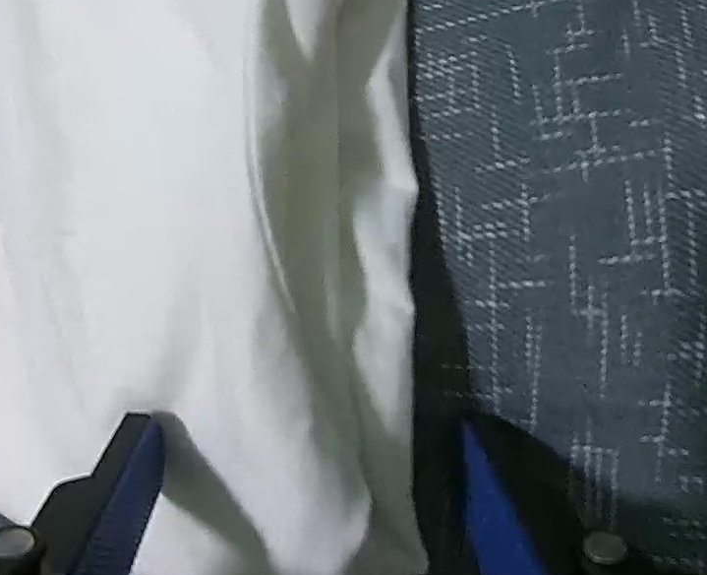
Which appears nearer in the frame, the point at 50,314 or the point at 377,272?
the point at 377,272

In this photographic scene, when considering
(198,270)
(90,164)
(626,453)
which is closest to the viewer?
(626,453)

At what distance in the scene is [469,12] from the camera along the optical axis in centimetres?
11.7

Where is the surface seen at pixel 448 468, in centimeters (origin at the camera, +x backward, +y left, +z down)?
(-11.8, -1.9, 3.6)

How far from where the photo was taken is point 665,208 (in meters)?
0.100

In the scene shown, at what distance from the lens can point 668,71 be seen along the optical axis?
0.324 feet

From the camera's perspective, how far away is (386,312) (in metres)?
0.115

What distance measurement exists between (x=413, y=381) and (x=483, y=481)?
0.028 metres

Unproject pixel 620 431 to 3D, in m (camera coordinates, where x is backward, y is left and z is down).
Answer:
(-0.102, -0.049, 0.026)

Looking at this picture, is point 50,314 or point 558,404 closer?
point 558,404

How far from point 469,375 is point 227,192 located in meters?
0.059

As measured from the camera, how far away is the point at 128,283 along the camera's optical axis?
0.136 metres

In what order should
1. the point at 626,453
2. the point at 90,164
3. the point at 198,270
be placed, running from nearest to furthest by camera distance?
1. the point at 626,453
2. the point at 198,270
3. the point at 90,164

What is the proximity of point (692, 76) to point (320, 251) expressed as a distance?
0.079m

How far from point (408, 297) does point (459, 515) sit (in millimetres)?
45

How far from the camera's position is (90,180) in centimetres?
14.5

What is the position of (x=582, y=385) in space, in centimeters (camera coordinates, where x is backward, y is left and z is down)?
(-10.6, -4.2, 1.8)

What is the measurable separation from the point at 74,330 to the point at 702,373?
143 millimetres

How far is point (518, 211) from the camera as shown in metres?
0.112

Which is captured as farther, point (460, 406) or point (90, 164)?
point (90, 164)

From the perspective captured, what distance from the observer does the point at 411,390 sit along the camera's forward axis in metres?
0.115

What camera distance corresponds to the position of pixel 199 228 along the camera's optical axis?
0.123m

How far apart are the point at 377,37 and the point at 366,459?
8.5cm
